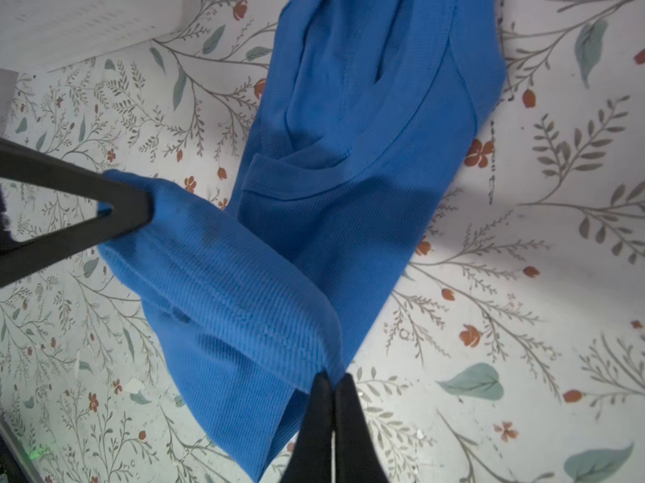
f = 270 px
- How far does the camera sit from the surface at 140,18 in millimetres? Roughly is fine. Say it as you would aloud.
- two hundred forty millimetres
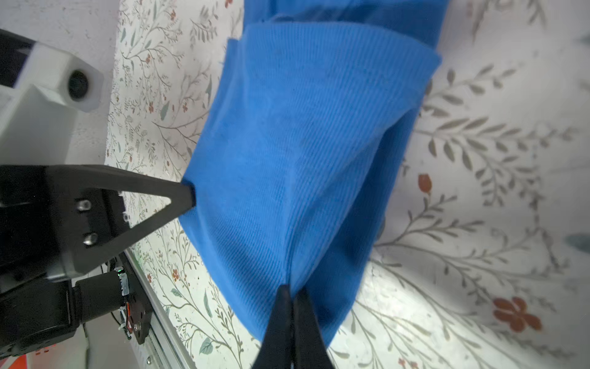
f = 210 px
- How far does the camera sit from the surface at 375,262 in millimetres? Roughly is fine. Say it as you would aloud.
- one hundred twenty-four millimetres
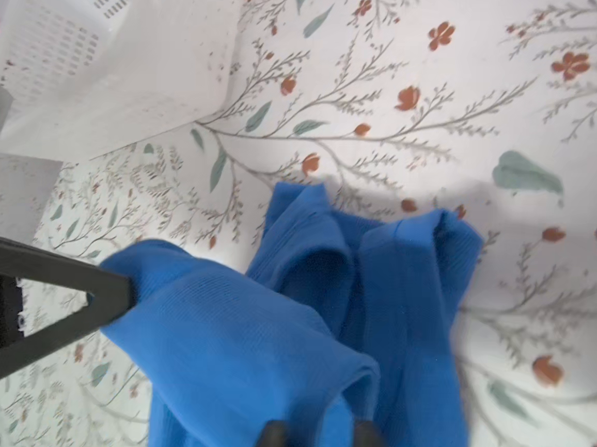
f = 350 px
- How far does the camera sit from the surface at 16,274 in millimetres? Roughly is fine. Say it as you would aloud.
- one hundred forty-three millimetres
